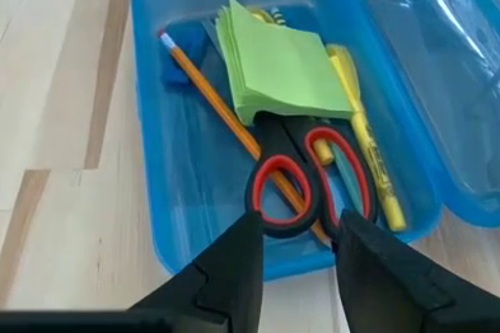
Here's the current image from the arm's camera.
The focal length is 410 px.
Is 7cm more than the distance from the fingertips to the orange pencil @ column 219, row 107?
No
